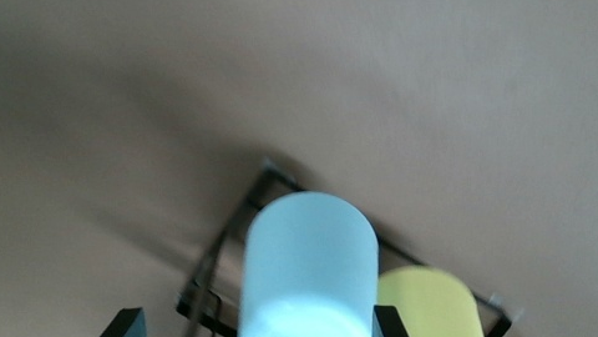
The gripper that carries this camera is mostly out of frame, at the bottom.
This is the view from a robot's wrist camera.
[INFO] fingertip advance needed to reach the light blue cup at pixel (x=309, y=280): 4.9 cm
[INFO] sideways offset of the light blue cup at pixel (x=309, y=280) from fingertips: Right by 1.9 cm
